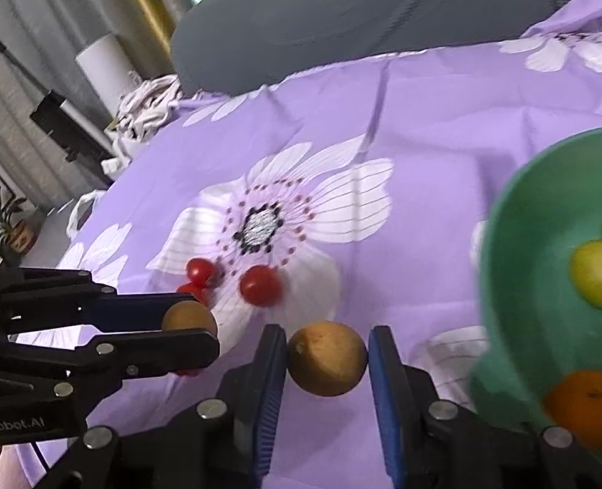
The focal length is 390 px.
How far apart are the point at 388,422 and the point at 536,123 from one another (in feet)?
1.011

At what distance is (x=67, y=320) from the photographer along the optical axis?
16.1 centimetres

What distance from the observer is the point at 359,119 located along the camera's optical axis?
0.410 m

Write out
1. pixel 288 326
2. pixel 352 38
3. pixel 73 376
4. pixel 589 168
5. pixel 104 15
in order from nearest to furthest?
pixel 73 376, pixel 589 168, pixel 288 326, pixel 352 38, pixel 104 15

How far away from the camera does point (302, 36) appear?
0.615 meters

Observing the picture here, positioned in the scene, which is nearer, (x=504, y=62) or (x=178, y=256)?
(x=178, y=256)

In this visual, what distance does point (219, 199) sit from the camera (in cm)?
37.5

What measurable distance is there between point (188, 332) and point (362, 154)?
23.4cm

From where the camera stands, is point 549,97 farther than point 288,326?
Yes

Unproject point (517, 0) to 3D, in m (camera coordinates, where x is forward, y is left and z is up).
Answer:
(0.428, -0.323, 0.377)

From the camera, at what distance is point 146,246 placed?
414 mm

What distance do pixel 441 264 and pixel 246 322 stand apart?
152 millimetres

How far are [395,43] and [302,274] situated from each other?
1.536 feet

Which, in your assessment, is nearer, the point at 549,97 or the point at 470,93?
the point at 549,97

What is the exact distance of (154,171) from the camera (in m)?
0.579

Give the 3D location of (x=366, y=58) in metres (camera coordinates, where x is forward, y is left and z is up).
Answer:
(0.581, -0.105, 0.311)

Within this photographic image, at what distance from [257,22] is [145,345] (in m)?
0.680

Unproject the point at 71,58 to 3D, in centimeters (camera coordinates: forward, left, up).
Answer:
(125.2, 97.5, 76.1)

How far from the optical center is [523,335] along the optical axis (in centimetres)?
17.4

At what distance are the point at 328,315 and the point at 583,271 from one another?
162 millimetres

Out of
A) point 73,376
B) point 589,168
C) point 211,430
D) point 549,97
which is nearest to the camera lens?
point 211,430

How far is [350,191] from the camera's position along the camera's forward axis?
11.79 inches

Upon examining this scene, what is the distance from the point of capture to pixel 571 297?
17.9cm
